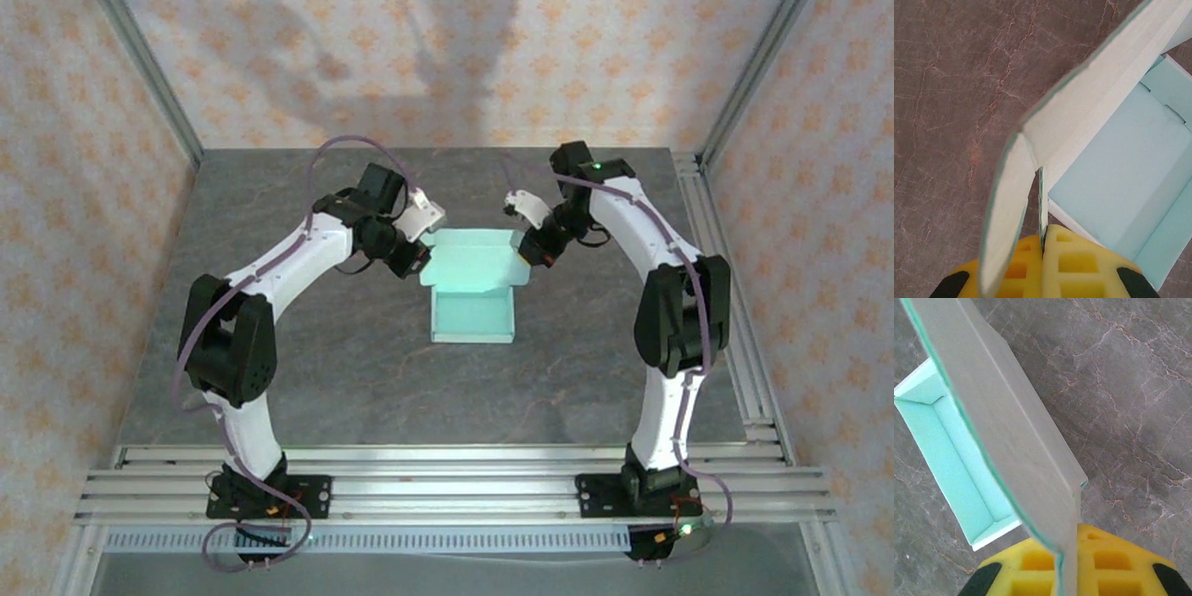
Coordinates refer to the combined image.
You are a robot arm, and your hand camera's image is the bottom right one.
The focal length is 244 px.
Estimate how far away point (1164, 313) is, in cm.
19.5
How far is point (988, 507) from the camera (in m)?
0.229
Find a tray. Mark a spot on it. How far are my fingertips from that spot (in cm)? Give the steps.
Where the fingertips would meet: at (1077, 536), depth ≈ 9.3 cm
Tray: at (944, 454), depth ≈ 22.4 cm
Ahead = object depth - fingertip depth = 22.4 - 9.3 = 13.1 cm
Right of the fingertips ≈ -12.3 cm
Down from the fingertips ≈ -2.7 cm
Distance = √(ahead² + right² + down²) = √(13.1² + (-12.3)² + (-2.7)²) = 18.2 cm
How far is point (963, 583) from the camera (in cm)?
24.3
